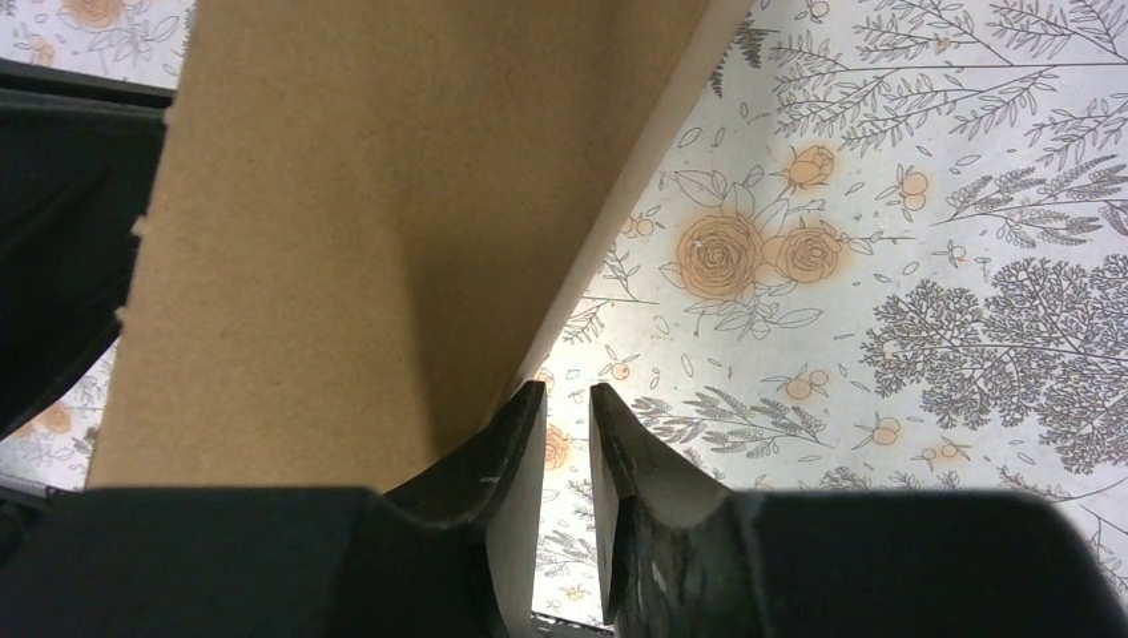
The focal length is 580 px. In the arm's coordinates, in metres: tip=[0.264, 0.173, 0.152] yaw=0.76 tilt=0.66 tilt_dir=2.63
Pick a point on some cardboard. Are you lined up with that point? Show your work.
Cardboard: pixel (417, 145)
Going straight down, the gripper lands at: (636, 290)
Error right in the picture ~ -0.022 m
Error up in the picture ~ 0.061 m
Picture right, in the arm's axes = (cos(yaw), sin(yaw)) = (cos(0.76), sin(0.76)) = (0.725, 0.689)
Picture up, in the arm's axes = (-sin(yaw), cos(yaw)) = (-0.689, 0.725)
Move = error right * picture right + error up * picture up = -0.022 * (0.725, 0.689) + 0.061 * (-0.689, 0.725) = (-0.058, 0.029) m
Target = tip + move = (0.264, 0.173) + (-0.058, 0.029) = (0.206, 0.202) m
Distance to move = sqrt((-0.058)**2 + 0.029**2) = 0.065 m
Lined up (within 0.02 m)? 0.065 >= 0.02, so no
